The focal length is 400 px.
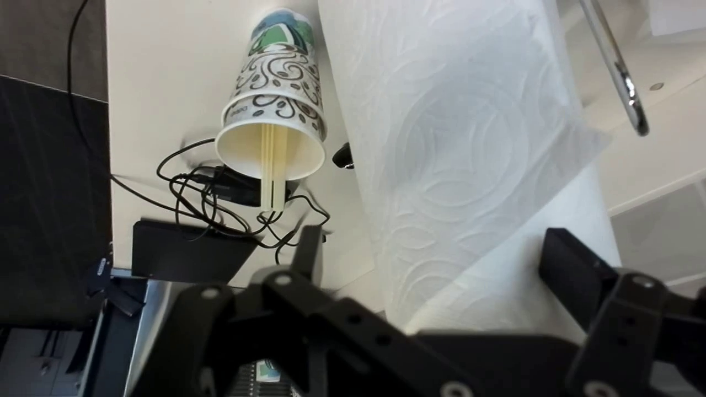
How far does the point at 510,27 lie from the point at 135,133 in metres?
0.509

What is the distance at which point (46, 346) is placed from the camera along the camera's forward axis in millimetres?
5777

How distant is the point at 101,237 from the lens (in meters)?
3.219

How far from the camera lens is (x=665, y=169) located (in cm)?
48.7

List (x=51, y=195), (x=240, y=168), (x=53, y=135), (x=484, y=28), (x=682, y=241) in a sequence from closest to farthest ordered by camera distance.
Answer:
(x=484, y=28) → (x=240, y=168) → (x=682, y=241) → (x=53, y=135) → (x=51, y=195)

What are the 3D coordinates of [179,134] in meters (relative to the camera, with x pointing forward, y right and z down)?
(0.535, -0.233, -0.087)

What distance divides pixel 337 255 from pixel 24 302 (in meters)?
5.798

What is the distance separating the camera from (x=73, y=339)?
19.782 ft

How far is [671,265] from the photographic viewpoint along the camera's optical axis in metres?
0.489

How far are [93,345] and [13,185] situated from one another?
6.774 feet

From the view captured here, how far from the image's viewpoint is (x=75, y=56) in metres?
1.588

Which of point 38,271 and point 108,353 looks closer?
point 108,353

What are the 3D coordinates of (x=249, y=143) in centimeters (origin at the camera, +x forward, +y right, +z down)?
(35.6, -9.4, -5.0)

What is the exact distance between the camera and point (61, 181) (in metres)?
2.436

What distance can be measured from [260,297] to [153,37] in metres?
0.380

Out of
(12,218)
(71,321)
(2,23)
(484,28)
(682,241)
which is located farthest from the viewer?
(71,321)

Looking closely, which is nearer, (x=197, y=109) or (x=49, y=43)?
(x=197, y=109)

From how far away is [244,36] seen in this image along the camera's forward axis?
39.9 cm

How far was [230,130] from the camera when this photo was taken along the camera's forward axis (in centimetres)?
30.9

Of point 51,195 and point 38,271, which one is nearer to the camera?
point 51,195

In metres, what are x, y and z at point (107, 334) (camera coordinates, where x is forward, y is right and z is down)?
(1.020, -0.626, 0.340)

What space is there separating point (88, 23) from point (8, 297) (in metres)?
4.805

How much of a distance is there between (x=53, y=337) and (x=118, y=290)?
6.424 meters
